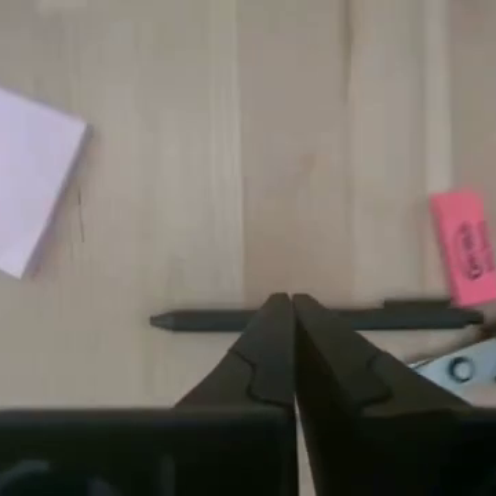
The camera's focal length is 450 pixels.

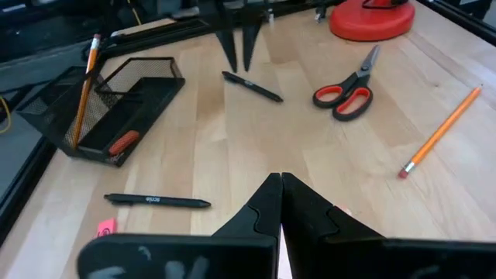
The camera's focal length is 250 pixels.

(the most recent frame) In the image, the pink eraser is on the left.
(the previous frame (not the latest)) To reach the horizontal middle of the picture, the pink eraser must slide left.
